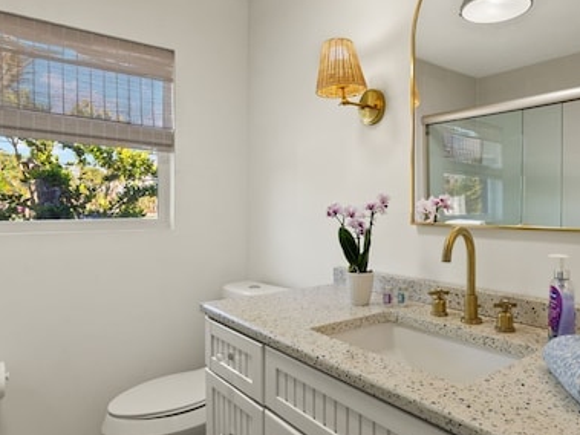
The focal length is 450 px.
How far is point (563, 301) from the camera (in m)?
1.015
